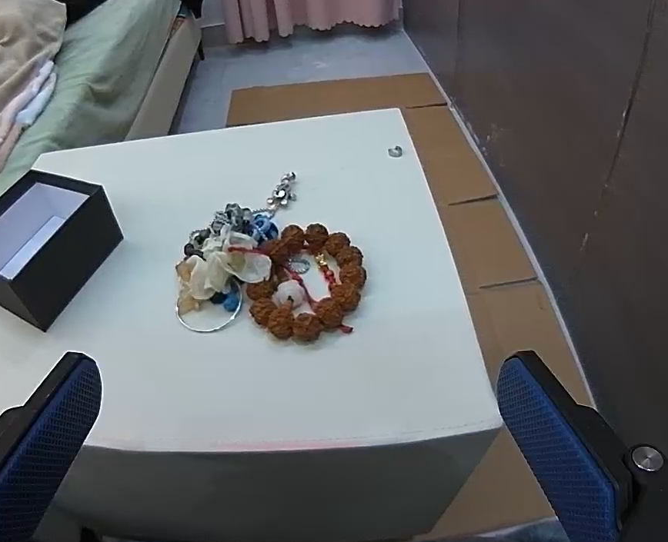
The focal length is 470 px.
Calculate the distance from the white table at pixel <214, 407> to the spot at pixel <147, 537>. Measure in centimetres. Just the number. 44.4
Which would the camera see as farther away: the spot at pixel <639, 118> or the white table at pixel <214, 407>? spot at pixel <639, 118>
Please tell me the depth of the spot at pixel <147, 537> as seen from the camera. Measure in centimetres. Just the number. 55.4
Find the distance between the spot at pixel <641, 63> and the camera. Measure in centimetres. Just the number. 48.6
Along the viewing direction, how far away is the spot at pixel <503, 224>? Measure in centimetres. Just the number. 99.5
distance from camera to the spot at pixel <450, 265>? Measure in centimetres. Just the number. 33.9
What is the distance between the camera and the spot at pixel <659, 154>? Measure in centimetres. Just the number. 49.1
